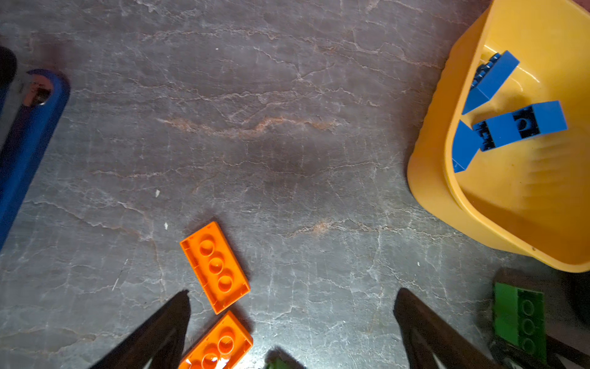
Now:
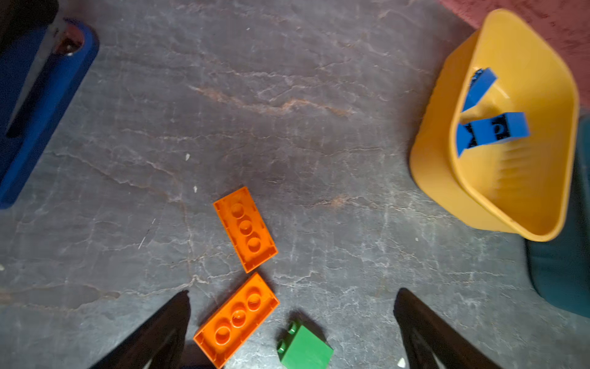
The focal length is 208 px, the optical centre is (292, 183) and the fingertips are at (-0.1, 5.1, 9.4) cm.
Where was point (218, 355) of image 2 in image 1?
out of view
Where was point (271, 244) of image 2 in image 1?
[243, 282]
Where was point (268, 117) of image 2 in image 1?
[240, 141]
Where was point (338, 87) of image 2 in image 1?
[319, 98]
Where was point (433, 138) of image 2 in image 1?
[429, 149]
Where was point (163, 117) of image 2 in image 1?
[132, 155]
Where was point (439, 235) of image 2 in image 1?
[447, 258]
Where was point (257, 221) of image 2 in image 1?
[229, 256]
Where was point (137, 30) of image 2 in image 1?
[105, 69]
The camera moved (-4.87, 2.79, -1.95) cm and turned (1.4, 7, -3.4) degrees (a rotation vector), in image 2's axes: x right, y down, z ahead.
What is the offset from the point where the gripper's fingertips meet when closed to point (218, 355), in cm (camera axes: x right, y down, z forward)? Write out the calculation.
In image 1: out of view, so can't triangulate
Depth ≈ 16.7 cm
Right of the camera ≈ -6.0 cm
Down from the camera ≈ 13.0 cm
From the fingertips = (right, down, depth) - fingertips = (-6.0, 13.0, 16.7) - (-0.1, 5.1, 9.4) = (-5.9, 7.9, 7.3) cm
Would closing now pinch that exact spot? no
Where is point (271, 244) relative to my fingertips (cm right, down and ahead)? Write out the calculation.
In image 1: (243, 282)
Lens distortion: small
Without the rotation = (243, 282) rotated by (-1.4, -7, 3.4) degrees = (208, 288)
Parallax in x = 208 - 271 = -63 px
Pixels from centre = 208 - 292 = -84 px
Depth = (focal length · move right - pixels from centre · move ahead) / parallax = (208 · (-4.87) - (-84) · (-1.95)) / (-63) = (-1012.96 - 163.8) / (-63) = -1176.76 / (-63) = 18.7 cm
Right of the camera ≈ -1.9 cm
Down from the camera ≈ 5.1 cm
From the fingertips = (right, down, depth) - fingertips = (-1.9, 5.1, 18.7) - (-0.1, 5.1, 9.4) = (-1.8, 0.0, 9.3) cm
Would closing now pinch that exact spot? no
